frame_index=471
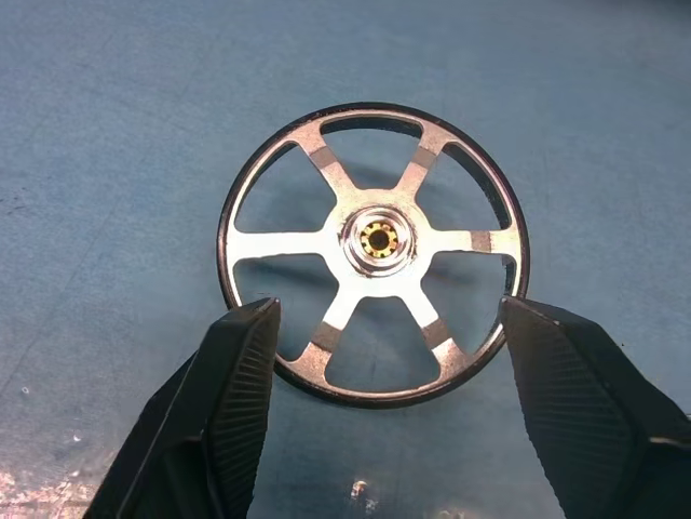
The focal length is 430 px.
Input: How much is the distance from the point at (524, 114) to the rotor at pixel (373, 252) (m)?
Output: About 0.144 meters, straight-line.
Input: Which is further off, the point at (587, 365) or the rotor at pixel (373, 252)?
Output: I think the rotor at pixel (373, 252).
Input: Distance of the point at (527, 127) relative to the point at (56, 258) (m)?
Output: It's about 0.211 meters.
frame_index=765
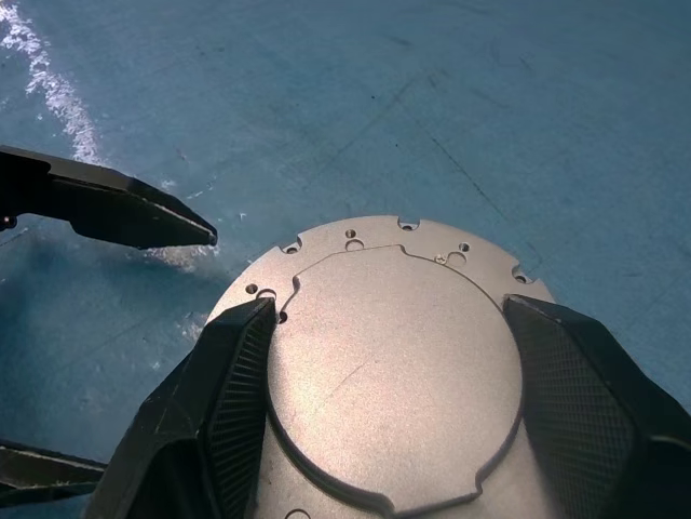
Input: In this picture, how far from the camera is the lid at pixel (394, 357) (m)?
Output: 0.094 meters from the camera.
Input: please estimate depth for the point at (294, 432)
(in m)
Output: That's 0.085 meters.
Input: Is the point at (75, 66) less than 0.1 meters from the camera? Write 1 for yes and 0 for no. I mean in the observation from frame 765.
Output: 0
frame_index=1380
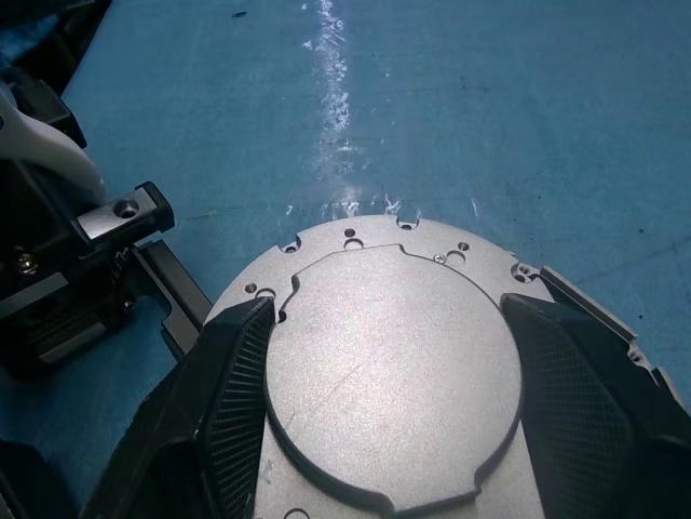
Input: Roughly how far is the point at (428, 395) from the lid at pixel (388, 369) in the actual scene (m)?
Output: It's about 0.009 meters.
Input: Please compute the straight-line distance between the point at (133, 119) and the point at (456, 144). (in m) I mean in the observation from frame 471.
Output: Somewhere around 0.134 meters.
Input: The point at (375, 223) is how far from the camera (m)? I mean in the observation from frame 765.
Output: Maybe 0.122 meters.
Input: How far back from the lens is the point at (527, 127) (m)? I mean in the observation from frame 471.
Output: I'd estimate 0.211 meters.
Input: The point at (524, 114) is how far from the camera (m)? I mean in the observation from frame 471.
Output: Its depth is about 0.215 meters.
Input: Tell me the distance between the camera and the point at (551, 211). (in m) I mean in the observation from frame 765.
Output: The depth is 0.178 meters.
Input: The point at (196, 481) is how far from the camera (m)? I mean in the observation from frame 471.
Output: 0.061 meters or so.
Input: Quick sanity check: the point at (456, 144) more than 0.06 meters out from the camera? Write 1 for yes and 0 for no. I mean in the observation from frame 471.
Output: 1
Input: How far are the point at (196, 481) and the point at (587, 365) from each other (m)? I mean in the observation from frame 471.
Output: Approximately 0.063 meters.
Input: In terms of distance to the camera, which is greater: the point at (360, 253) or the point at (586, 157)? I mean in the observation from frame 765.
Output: The point at (586, 157) is further away.
